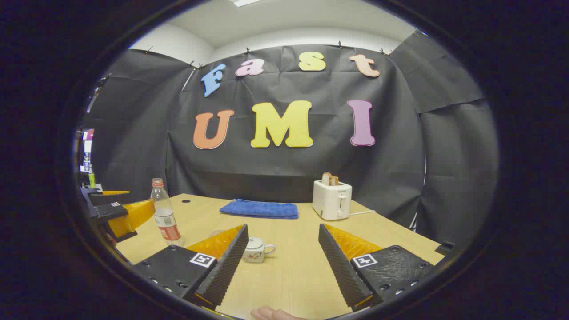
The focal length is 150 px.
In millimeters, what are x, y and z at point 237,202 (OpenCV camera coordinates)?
(-259, 235, 705)

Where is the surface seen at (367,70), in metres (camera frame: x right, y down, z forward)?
(0.582, -0.753, 0.677)

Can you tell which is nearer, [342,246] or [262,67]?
[342,246]

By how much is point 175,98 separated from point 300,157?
1147 millimetres

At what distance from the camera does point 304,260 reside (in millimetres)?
291

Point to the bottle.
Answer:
[165, 220]

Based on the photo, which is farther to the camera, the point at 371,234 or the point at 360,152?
the point at 360,152

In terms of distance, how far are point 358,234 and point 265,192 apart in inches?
22.28

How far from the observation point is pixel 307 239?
0.406 meters

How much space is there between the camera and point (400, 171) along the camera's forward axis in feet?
2.057

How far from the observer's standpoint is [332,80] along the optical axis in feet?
2.484

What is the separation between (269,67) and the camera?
82.7cm

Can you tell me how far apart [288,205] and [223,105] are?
0.838 meters

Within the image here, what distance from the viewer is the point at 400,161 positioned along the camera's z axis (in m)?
0.627

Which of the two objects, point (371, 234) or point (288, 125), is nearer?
point (371, 234)

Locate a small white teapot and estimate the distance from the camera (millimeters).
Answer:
(257, 250), 260 millimeters

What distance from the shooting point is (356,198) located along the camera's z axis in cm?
76.0

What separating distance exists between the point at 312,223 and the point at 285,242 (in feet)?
0.591

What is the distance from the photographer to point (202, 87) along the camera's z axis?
33.84 inches
